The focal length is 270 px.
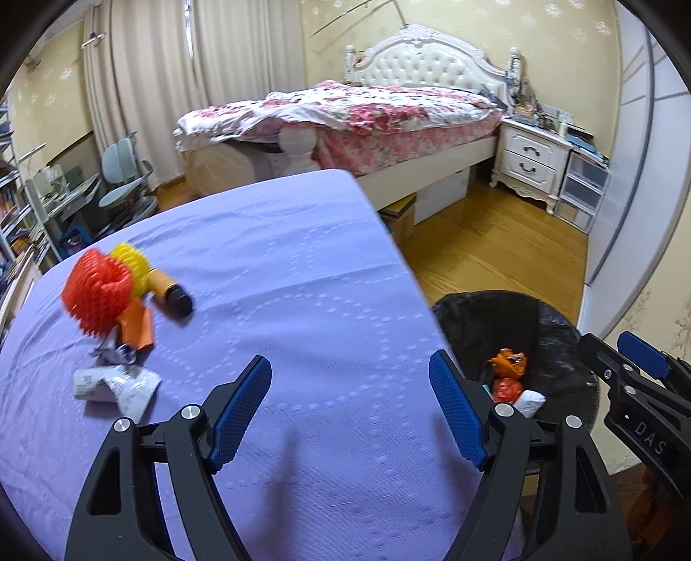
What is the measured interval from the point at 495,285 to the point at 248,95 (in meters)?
2.969

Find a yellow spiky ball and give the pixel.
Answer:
[130,263]

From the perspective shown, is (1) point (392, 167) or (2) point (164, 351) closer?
(2) point (164, 351)

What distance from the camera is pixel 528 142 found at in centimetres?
125.1

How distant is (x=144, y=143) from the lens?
1.719 m

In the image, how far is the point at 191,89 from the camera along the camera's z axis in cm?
171.6

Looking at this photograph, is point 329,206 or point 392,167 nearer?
point 329,206

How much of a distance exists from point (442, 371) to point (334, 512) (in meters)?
0.087

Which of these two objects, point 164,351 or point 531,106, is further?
point 531,106

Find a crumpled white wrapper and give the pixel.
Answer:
(117, 386)

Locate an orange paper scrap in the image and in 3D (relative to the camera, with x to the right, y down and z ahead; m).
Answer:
[138, 324], at (-0.176, 0.029, 0.172)

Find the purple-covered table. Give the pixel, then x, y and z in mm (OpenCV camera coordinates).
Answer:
(281, 259), at (-58, -27, 230)

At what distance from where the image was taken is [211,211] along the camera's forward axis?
0.321 meters

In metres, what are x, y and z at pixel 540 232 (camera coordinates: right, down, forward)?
(1.168, -0.349, 1.264)

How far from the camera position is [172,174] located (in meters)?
2.147

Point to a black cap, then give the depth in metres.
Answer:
(173,298), 0.181 metres

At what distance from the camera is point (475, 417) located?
0.068 m

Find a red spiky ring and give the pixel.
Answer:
[97, 294]

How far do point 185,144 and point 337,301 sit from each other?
1.919m

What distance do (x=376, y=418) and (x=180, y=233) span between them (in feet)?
1.035

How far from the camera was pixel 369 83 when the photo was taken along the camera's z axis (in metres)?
2.162

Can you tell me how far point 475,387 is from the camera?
82mm

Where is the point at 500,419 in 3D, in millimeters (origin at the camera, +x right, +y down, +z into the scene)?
(47, 39, 64)
